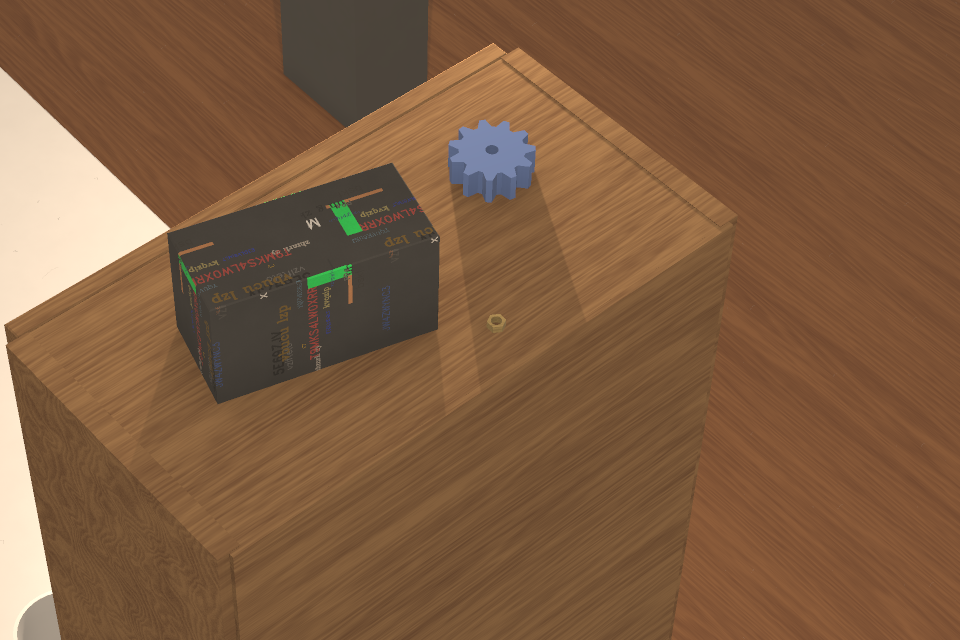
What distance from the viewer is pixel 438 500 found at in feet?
4.394

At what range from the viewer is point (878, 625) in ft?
9.868

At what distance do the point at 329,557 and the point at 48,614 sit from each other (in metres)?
0.578

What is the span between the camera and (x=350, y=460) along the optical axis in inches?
49.77

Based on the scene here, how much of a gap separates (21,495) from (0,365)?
14.8 centimetres

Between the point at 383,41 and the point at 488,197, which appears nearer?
the point at 488,197

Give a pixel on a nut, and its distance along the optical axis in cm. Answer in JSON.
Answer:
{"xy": [496, 319], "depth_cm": 133.1}

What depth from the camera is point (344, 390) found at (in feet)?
4.254

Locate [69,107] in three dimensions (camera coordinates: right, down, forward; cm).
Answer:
(-63.3, -32.7, 360.7)

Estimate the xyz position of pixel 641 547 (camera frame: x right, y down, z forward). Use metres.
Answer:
(0.109, 0.154, 1.581)

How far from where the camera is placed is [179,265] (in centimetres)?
126.3

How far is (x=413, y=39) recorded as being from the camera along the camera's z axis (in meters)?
3.524

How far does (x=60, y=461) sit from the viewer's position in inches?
52.76

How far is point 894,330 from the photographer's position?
131.77 inches

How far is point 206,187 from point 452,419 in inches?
88.77

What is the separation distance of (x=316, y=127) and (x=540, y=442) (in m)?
2.256

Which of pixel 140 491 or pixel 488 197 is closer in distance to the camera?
pixel 140 491

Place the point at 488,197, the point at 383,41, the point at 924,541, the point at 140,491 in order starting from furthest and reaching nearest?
the point at 383,41, the point at 924,541, the point at 488,197, the point at 140,491
